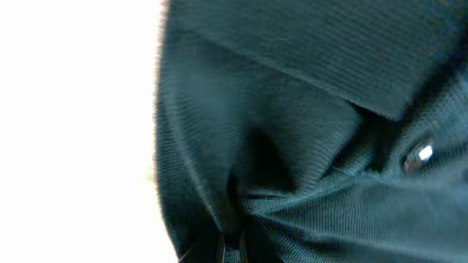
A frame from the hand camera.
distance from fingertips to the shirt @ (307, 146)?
0.040 metres
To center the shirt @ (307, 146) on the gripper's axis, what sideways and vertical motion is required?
0.028 metres right and 0.028 metres up
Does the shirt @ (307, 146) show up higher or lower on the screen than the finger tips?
higher
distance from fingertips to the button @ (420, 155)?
0.084 metres
